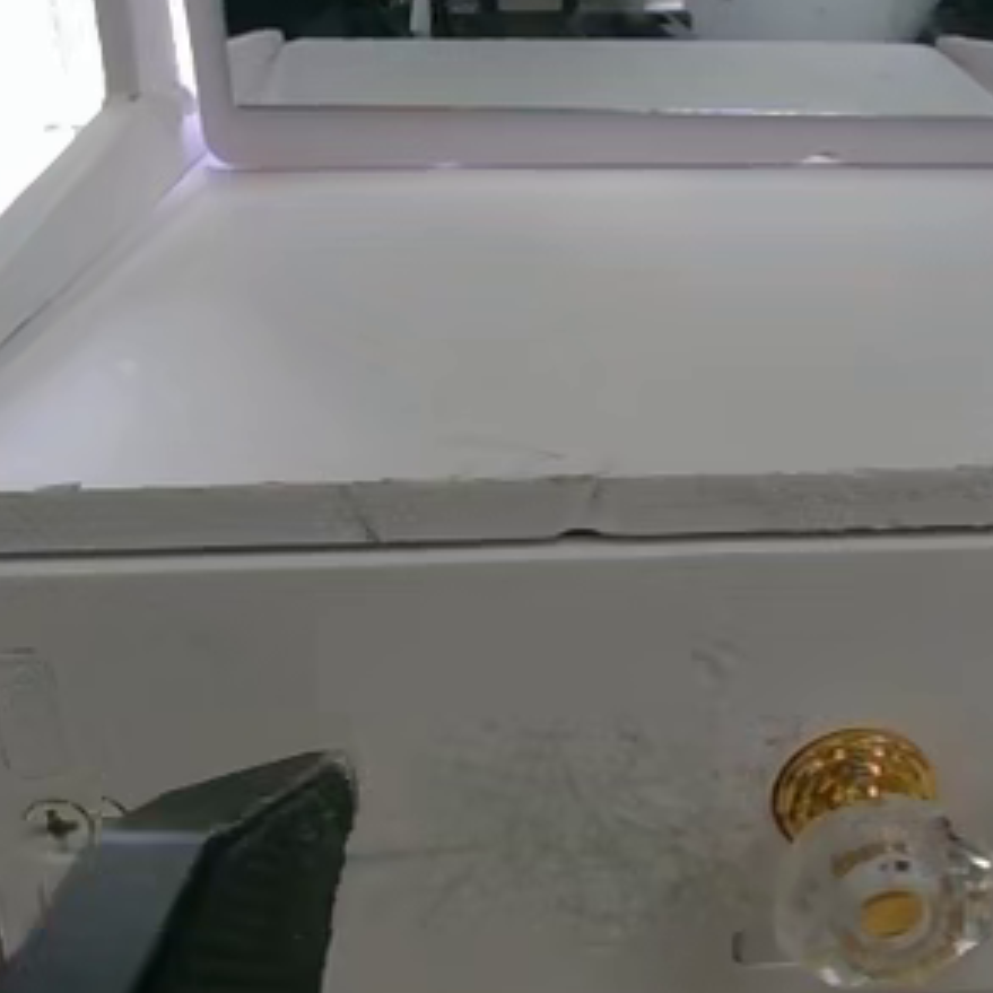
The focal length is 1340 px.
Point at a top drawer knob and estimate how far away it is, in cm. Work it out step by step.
Pixel: (889, 893)
Opposite edges: (881, 732), (888, 980)
Size in the image = √((888 - 881)² + (980 - 732)²) = 248 px
Physical size ≈ 2.1 cm
Distance = focal length · physical size / size in the image = 1340 · 2.1 / 248 = 11.3 cm
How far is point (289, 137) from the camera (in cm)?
20.3
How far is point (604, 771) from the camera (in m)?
0.112
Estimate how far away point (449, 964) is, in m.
0.120
